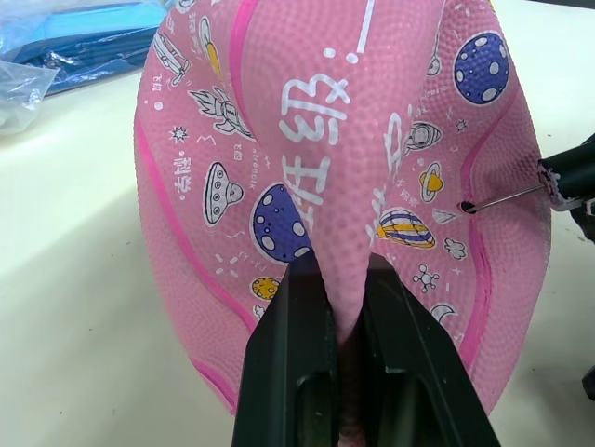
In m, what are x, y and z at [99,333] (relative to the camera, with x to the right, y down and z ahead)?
(-0.108, 0.059, 0.197)

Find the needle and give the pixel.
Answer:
(509, 196)

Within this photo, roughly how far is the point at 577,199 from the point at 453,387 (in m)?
0.090

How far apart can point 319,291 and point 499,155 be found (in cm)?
10.4

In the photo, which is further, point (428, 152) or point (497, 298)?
point (428, 152)

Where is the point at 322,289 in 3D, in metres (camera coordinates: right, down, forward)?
(0.004, 0.012, 0.067)

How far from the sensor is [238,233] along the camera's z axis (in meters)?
0.117

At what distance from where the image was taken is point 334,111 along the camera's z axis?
6.5cm

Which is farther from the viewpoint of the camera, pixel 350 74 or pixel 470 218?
pixel 470 218

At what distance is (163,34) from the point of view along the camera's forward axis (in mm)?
132

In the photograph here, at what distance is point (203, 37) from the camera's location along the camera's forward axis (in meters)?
0.098

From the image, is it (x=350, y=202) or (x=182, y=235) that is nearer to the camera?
(x=350, y=202)

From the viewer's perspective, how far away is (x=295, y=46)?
68 mm

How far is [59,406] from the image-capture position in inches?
6.78

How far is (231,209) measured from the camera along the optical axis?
11.9cm

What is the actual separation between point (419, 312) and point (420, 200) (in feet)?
0.248

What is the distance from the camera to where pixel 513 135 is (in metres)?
0.133

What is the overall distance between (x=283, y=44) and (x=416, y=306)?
0.055 meters
